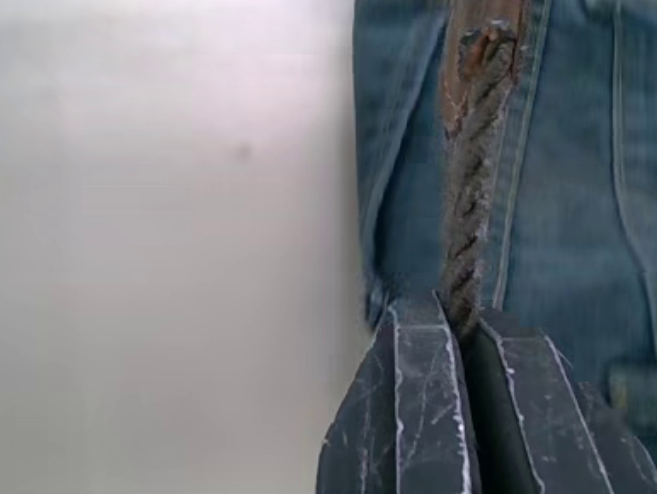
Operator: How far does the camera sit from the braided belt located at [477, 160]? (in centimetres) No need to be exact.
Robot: 8 centimetres
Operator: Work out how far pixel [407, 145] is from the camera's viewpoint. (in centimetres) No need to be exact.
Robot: 25 centimetres
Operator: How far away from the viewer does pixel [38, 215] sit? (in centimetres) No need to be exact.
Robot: 24 centimetres
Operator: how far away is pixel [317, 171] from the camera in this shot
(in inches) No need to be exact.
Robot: 10 inches
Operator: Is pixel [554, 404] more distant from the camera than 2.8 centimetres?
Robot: Yes
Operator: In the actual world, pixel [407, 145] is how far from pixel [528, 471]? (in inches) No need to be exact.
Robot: 8 inches
